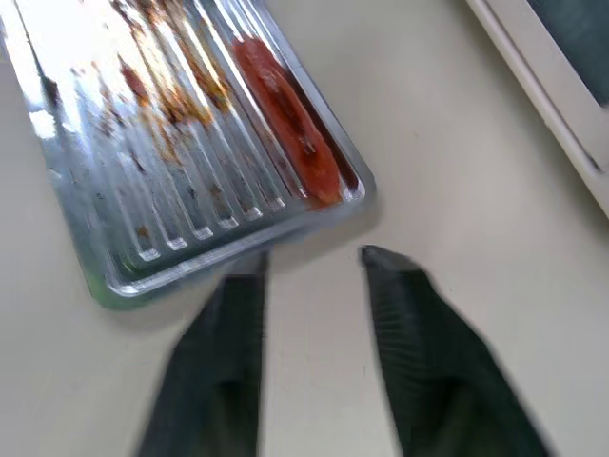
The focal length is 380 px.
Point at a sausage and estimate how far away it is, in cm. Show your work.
Pixel: (290, 119)
Edge pixels: (272, 129), (306, 111)
Apparent size = sqrt((306 - 272)**2 + (129 - 111)**2) = 38 px
True size ~ 2.1 cm
Depth = focal length * true size / apparent size = 380 * 2.1 / 38 = 21.0 cm
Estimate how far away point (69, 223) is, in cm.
16.1
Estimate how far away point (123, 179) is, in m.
0.176
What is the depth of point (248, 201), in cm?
18.7
